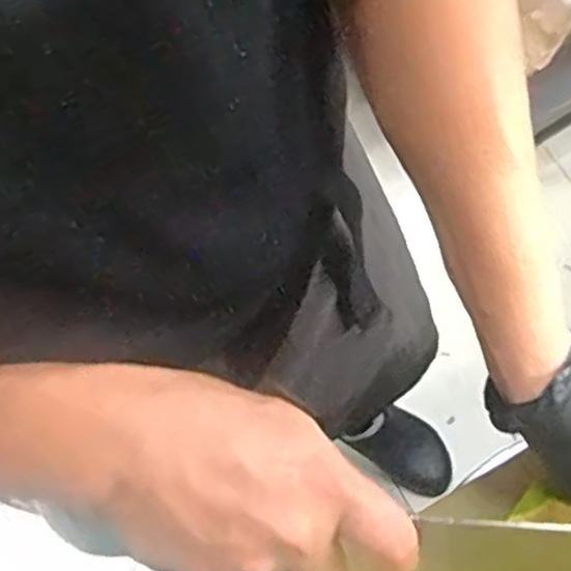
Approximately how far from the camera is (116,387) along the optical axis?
356 mm

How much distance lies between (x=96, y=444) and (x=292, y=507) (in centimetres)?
8.7

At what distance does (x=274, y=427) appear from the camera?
361 millimetres

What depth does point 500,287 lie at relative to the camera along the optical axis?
38.5 centimetres

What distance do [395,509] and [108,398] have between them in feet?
0.45

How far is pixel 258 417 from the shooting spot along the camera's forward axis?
0.36 metres

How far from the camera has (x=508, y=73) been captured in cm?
36.9

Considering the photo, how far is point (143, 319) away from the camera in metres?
0.37

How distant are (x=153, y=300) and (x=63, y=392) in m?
0.05

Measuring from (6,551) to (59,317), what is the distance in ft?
1.03

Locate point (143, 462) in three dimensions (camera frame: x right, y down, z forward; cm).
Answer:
(-5.9, 7.5, 35.2)

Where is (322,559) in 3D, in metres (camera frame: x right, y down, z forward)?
(0.018, 0.126, 0.368)

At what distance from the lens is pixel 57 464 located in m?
0.36

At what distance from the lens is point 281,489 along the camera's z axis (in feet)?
1.15

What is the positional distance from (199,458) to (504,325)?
158 mm

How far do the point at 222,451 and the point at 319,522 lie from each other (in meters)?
0.05

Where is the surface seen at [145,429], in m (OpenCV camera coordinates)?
(-0.058, 0.061, 0.353)

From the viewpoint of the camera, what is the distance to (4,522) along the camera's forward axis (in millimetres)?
608
